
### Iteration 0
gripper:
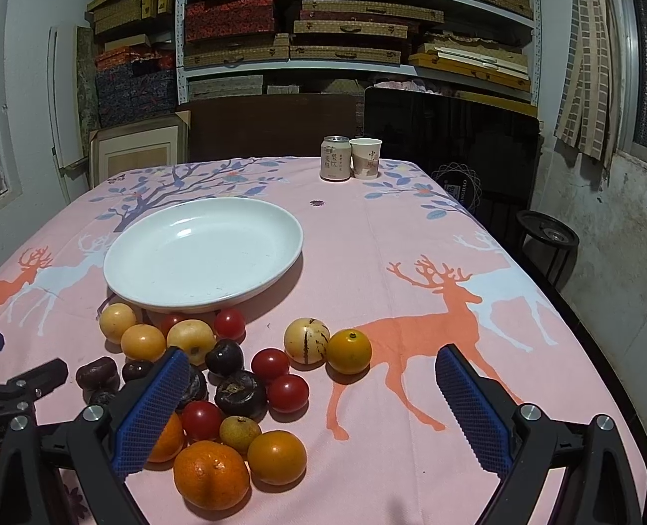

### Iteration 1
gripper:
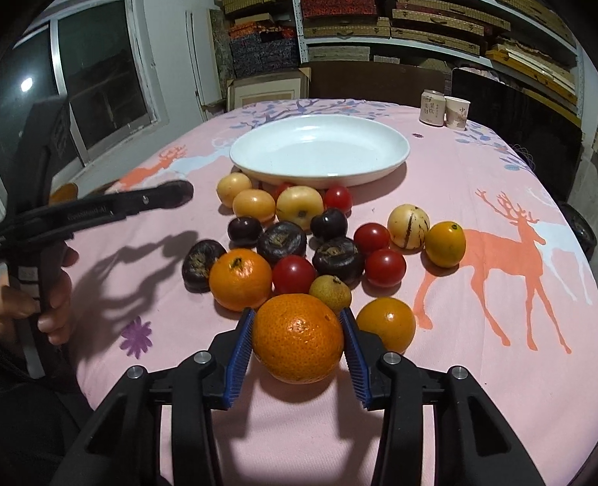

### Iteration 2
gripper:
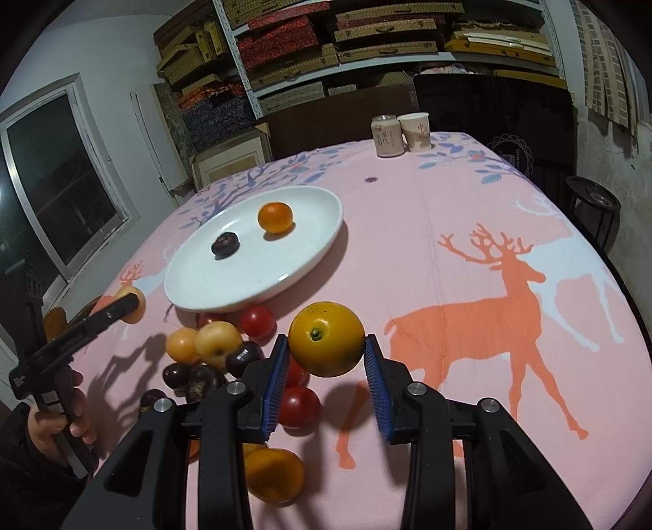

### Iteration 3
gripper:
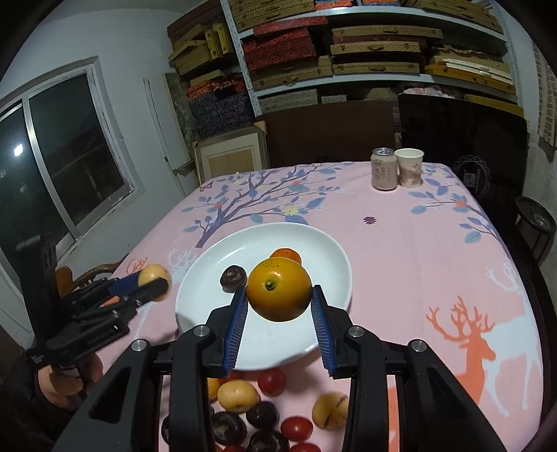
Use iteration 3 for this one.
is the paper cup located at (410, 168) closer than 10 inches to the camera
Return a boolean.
False
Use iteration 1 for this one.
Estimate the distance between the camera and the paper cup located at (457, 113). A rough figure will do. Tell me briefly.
It's roughly 17 inches from the lens.
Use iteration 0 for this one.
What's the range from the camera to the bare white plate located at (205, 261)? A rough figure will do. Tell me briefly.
About 14 inches from the camera.
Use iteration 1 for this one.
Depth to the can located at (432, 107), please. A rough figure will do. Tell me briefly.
17 inches or so.
